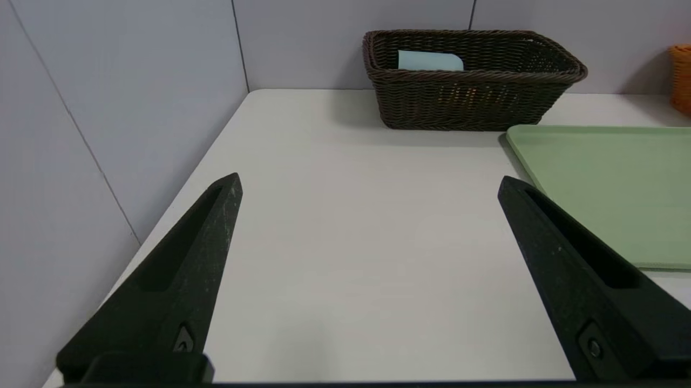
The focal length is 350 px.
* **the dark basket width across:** 267 mm
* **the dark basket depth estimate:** 479 mm
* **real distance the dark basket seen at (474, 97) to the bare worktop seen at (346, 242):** 286 mm
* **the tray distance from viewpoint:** 417 mm
